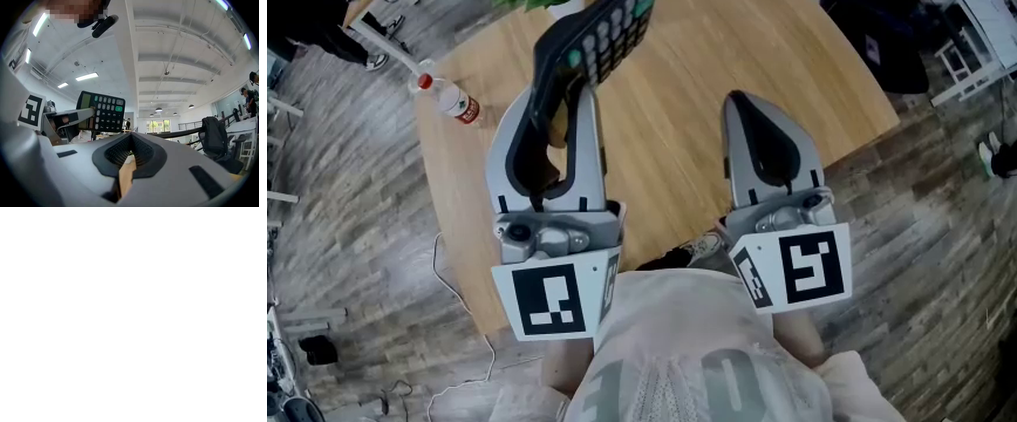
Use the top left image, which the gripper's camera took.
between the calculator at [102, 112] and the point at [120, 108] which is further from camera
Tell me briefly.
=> The point at [120, 108] sits farther back.
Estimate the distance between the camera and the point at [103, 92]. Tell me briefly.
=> I'd say 5.05m.
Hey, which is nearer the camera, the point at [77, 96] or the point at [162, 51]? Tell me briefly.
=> It's the point at [162, 51].
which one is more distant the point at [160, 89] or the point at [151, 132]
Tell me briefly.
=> My answer is the point at [151, 132].
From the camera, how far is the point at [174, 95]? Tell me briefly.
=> The camera is 4.90m from the point at [174, 95].
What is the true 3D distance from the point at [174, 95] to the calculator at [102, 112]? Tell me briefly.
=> That's roughly 6.30m.
